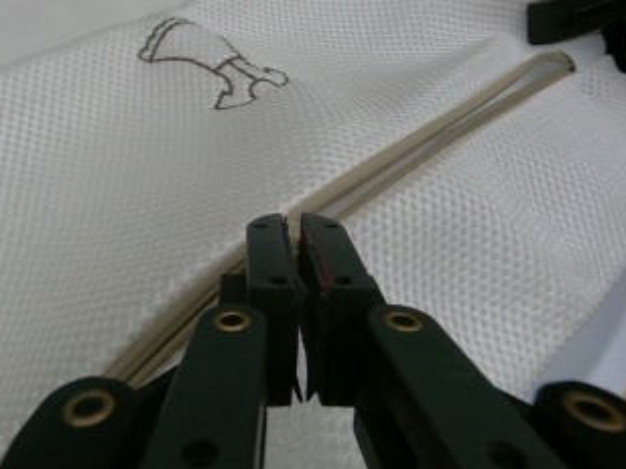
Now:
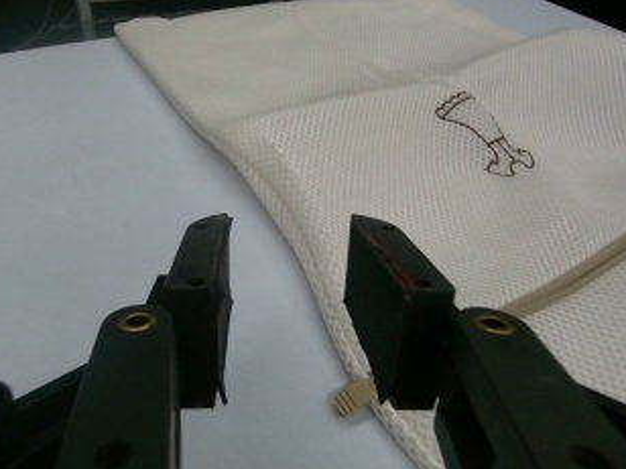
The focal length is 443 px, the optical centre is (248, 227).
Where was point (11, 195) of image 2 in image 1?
out of view
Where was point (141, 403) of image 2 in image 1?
on the gripper
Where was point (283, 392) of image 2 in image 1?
out of view
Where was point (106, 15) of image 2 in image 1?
out of view
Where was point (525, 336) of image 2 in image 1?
on the gripper
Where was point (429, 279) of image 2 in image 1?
on the gripper
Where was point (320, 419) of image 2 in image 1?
out of view
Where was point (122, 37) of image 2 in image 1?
out of view
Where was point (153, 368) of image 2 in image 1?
on the gripper
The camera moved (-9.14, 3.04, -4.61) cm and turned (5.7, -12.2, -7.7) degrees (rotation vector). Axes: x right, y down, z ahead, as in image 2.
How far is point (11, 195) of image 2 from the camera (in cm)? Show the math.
In image 1: out of view, so can't triangulate
Depth by eye ~ 25.6 cm
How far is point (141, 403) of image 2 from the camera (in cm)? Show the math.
In image 1: it moves with the camera, so can't triangulate
Depth by eye ~ 5.5 cm
